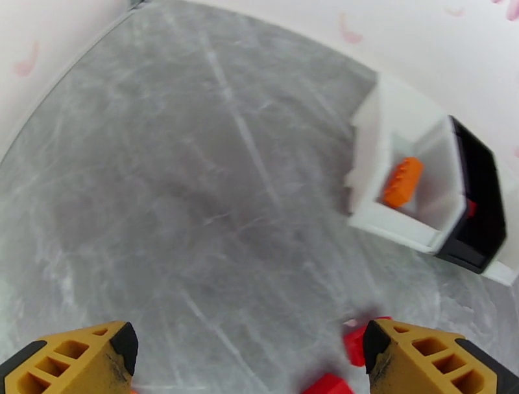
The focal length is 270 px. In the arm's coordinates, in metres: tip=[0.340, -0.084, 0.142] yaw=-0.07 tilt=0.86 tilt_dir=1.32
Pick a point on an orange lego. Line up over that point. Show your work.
Orange lego: pixel (401, 188)
Going straight down, the gripper lands at: (220, 318)
Offset right in the image ≈ 0.183 m
Offset up in the image ≈ 0.122 m
Image right, in the arm's axes = (cos(yaw), sin(yaw)) = (cos(-0.07), sin(-0.07)) = (0.998, -0.070)
Image up, in the arm's axes = (-sin(yaw), cos(yaw)) = (0.070, 0.998)
Move = offset right × image right + offset up × image up = 0.183 × (0.998, -0.070) + 0.122 × (0.070, 0.998) = (0.191, 0.109) m
Target = tip + move = (0.340, -0.084) + (0.191, 0.109) = (0.531, 0.025) m
Length of the move = √(0.191² + 0.109²) = 0.220 m
Lined up before the move (within 0.02 m)? 0.220 ≥ 0.02, so no
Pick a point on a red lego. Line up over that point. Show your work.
Red lego: pixel (330, 383)
Going straight down, the gripper lands at: (220, 318)
Offset right in the image ≈ 0.094 m
Offset up in the image ≈ -0.066 m
Image right, in the arm's axes = (cos(yaw), sin(yaw)) = (cos(-0.07), sin(-0.07)) = (0.998, -0.070)
Image up, in the arm's axes = (-sin(yaw), cos(yaw)) = (0.070, 0.998)
Move = offset right × image right + offset up × image up = 0.094 × (0.998, -0.070) + (-0.066) × (0.070, 0.998) = (0.089, -0.072) m
Target = tip + move = (0.340, -0.084) + (0.089, -0.072) = (0.429, -0.156) m
Length of the move = √(0.089² + (-0.072)²) = 0.114 m
Lined up before the move (within 0.02 m)? 0.114 ≥ 0.02, so no
